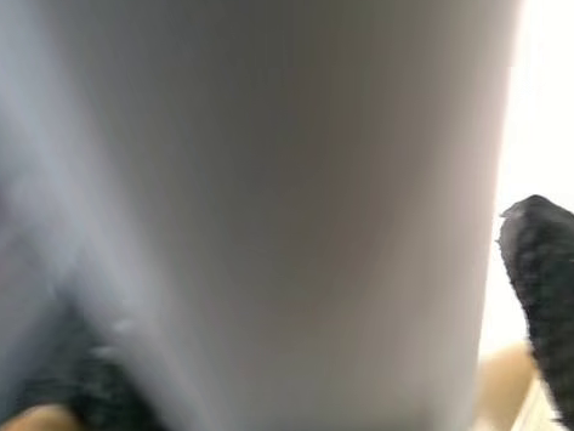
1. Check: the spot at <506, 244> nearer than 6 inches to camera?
Yes
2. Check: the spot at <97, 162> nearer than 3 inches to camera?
Yes
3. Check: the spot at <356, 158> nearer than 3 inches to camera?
Yes
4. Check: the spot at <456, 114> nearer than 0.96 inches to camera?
No
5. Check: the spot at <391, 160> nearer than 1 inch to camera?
No
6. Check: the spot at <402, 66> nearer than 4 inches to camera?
Yes
